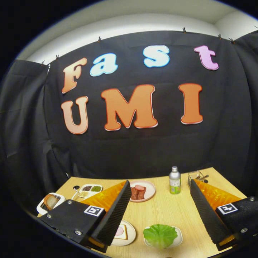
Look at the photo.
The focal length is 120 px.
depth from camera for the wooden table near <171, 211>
The camera is 15.7 inches from the wooden table near <171, 211>.

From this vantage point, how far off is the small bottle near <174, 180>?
The depth is 19.9 inches.

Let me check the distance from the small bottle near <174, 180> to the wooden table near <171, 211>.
Around 7.7 inches.

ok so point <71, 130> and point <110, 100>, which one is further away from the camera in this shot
I'd go with point <71, 130>.

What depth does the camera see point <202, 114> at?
It's 28.1 inches away.

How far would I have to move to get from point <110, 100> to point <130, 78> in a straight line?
I'd say 8.9 inches.

